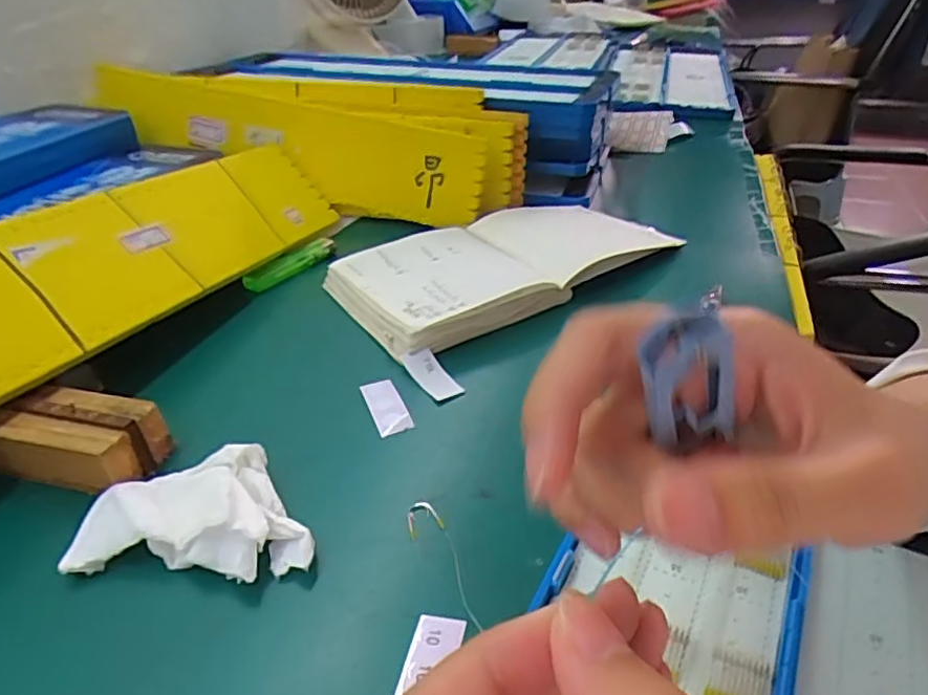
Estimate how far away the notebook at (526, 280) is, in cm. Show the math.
Opposite edges: (356, 322), (656, 229)
True size ≈ 23.0 cm
Apparent size = √((656 - 356)² + (322 - 229)²) = 314 px
Focal length ≈ 640 px
Distance from the camera = focal length · true size / apparent size = 640 · 23.0 / 314 = 46.9 cm
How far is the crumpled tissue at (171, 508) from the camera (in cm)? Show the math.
Opposite edges: (70, 543), (314, 555)
True size ≈ 10.6 cm
Apparent size = √((314 - 70)² + (555 - 543)²) = 244 px
Distance from the camera = focal length · true size / apparent size = 640 · 10.6 / 244 = 27.8 cm
